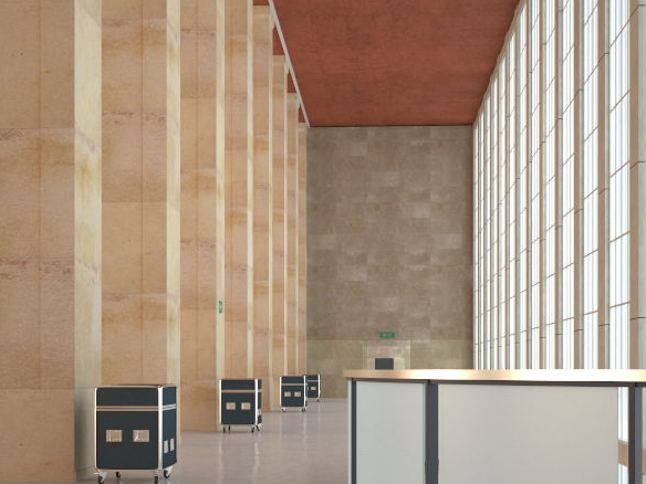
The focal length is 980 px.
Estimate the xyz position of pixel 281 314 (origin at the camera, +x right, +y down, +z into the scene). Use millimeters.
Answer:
(-2048, 3581, 48355)

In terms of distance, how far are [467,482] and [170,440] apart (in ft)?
27.7

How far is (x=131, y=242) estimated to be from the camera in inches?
880

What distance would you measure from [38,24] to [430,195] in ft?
159

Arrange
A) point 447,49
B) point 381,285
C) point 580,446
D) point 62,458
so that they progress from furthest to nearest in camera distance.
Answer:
1. point 381,285
2. point 447,49
3. point 62,458
4. point 580,446

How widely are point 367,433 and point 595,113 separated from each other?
19.8 meters

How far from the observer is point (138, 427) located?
14745 millimetres

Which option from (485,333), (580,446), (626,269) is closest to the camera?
(580,446)

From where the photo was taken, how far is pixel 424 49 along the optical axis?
161 feet

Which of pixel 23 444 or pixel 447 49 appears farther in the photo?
pixel 447 49

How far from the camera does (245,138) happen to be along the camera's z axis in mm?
36050

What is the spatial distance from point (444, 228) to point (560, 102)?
100 ft

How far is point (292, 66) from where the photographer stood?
5182 centimetres

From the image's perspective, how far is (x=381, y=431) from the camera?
947 centimetres

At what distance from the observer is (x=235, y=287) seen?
35351 mm

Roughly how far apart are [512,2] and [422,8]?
12.6 ft

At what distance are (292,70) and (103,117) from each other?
98.7ft

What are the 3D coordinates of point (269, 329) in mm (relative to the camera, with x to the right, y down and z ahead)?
(-2302, 3770, 41924)

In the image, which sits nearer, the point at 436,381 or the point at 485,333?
the point at 436,381

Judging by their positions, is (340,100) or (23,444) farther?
(340,100)

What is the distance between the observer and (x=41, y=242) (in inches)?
617

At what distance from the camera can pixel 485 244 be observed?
55133 millimetres

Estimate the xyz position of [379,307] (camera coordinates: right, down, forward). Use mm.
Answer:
(3641, 4202, 62472)
